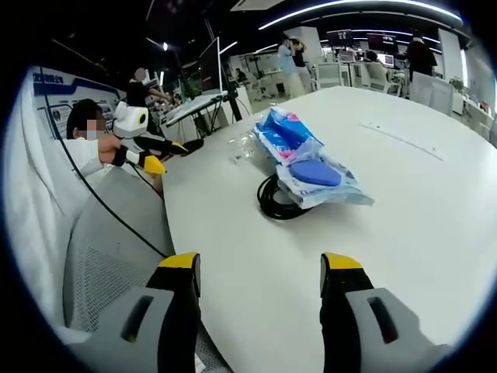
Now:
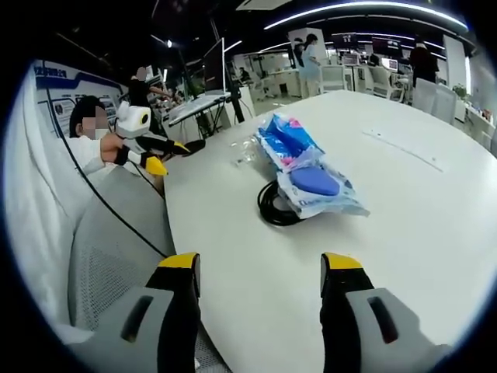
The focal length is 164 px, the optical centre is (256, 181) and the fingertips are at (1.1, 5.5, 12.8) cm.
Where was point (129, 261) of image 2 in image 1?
[127, 261]
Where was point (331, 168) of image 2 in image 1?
[331, 160]
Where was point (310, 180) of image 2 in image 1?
[310, 172]
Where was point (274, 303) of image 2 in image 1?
[276, 300]
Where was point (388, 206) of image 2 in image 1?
[391, 195]
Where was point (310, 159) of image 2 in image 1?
[309, 152]
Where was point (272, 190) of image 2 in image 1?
[272, 184]
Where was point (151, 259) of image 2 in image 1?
[150, 259]
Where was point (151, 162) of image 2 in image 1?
[149, 161]
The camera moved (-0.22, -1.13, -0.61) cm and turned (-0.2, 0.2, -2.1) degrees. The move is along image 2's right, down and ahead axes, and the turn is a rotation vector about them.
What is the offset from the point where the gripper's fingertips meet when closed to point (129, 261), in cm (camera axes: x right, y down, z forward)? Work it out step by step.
Match in image 1: (127, 261)
Lens distortion: too large to triangulate
Depth ≈ 17.9 cm
Right of the camera ≈ -20.5 cm
Down from the camera ≈ 12.9 cm
Offset = (right, down, depth) − fingertips = (-20.5, 12.9, 17.9) − (1.1, 5.5, 12.8) = (-21.6, 7.4, 5.1) cm
Between the fingers? no
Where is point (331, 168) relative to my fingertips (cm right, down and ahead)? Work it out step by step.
Match in image 1: (331, 160)
Lens distortion: small
With the camera's turn undone = (331, 160) rotated by (0.2, -0.2, 2.1) degrees = (331, 162)
Shift in y = 162 − 168 = -6 px, too small to triangulate
Depth ≈ 30.5 cm
Right of the camera ≈ 14.9 cm
Down from the camera ≈ -2.6 cm
Offset = (right, down, depth) − fingertips = (14.9, -2.6, 30.5) − (1.1, 5.5, 12.8) = (13.8, -8.1, 17.7) cm
Between the fingers? no
